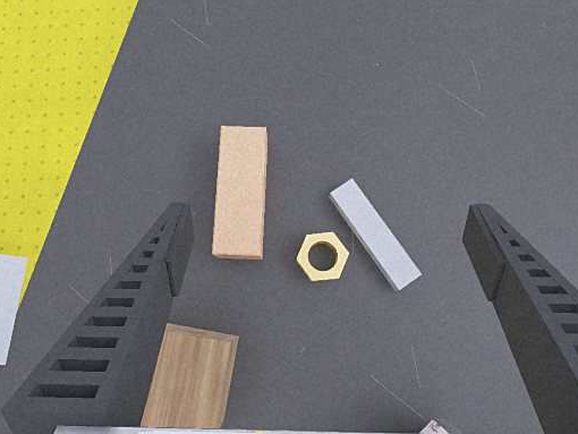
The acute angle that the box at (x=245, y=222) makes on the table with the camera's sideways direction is 88 degrees.
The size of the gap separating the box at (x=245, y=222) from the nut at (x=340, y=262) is 20 millimeters.
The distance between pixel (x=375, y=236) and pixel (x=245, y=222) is 75 millimeters.
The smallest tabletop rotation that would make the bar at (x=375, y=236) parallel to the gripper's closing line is 56 degrees.
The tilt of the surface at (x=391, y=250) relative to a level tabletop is 0 degrees.
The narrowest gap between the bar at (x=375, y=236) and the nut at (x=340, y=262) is 12 millimeters.
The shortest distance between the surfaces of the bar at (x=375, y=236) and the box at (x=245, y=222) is 38 millimeters.
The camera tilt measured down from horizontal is 81 degrees.
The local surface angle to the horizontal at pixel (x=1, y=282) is 43 degrees.
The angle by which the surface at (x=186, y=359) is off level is 0 degrees.
